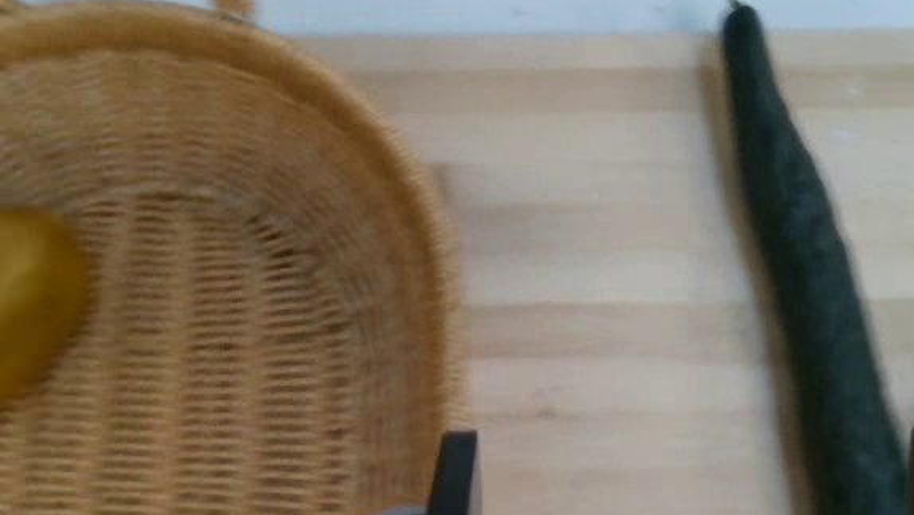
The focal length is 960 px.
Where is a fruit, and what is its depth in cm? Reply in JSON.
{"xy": [32, 306], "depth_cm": 35.4}
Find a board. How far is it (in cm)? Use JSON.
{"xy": [605, 306], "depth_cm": 42.5}
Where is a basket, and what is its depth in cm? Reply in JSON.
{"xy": [241, 385], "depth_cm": 39.1}
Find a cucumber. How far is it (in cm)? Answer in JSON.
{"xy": [814, 321], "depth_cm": 39.5}
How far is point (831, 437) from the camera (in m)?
0.38
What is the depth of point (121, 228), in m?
0.41
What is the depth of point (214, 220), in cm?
41.7
